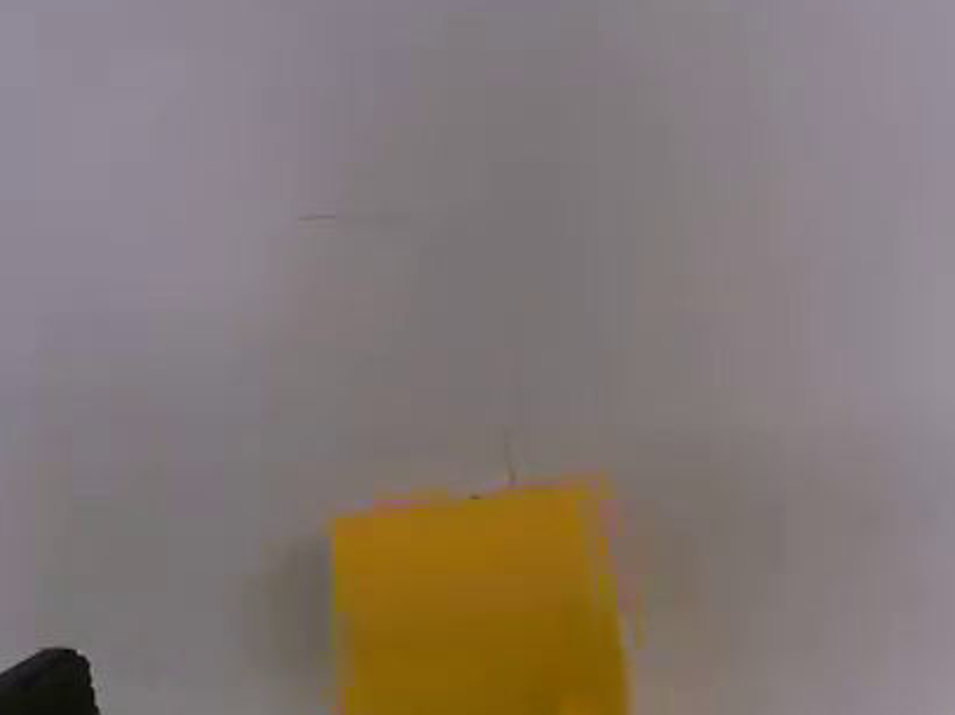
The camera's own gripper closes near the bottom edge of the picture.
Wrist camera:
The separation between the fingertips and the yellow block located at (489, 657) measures 0.7 centimeters.
